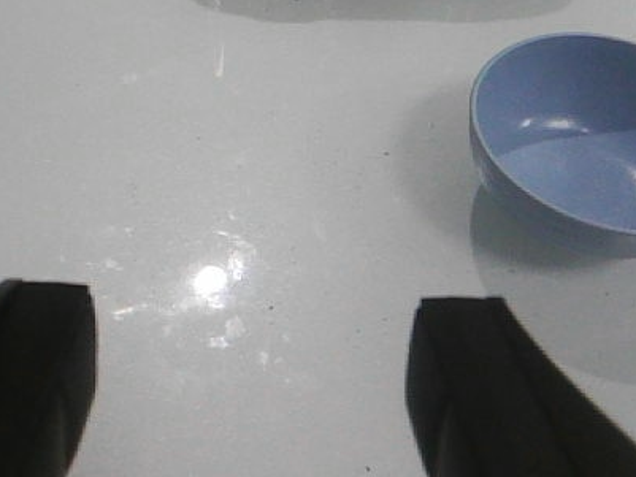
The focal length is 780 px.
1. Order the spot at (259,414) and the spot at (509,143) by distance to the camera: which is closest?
spot at (259,414)
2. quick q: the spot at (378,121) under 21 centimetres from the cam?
no
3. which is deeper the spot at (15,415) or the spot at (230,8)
spot at (230,8)
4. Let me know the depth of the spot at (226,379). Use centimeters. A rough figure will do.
36
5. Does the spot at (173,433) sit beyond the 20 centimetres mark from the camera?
yes
